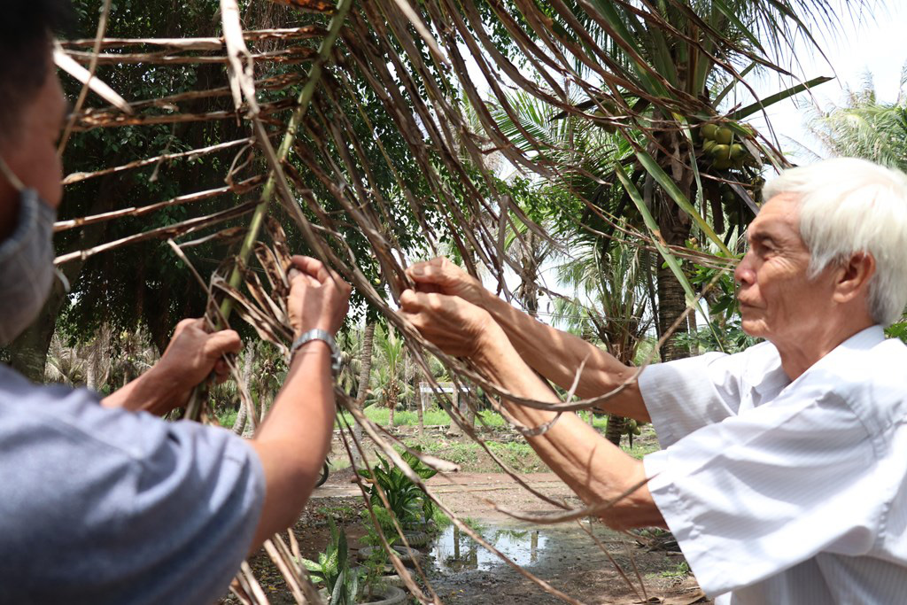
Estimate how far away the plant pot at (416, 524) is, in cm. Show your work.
Edges: (401, 523), (435, 527)
Physical size ≈ 34.5 cm
Size in pixels = √((435 − 401)² + (527 − 523)²) = 34 px
Focal length ≈ 800 px
Depth = focal length × physical size ÷ size in pixels = 800 × 34.5 ÷ 34 = 811.8 cm
